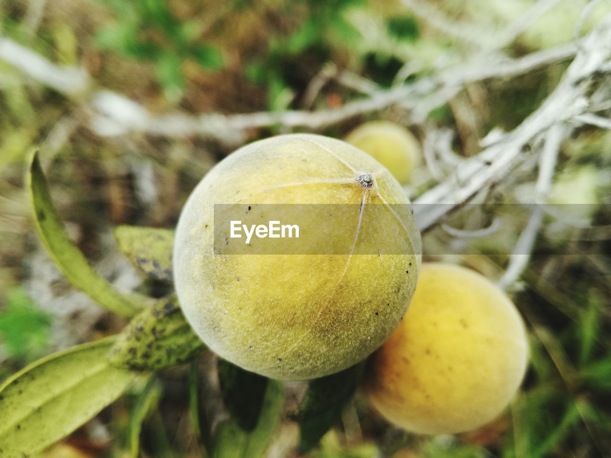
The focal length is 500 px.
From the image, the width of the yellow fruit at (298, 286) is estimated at 3 centimeters.
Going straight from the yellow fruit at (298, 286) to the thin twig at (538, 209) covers 5 centimeters.
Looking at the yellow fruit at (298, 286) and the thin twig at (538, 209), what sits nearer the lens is the yellow fruit.
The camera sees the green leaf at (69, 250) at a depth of 7 centimeters.
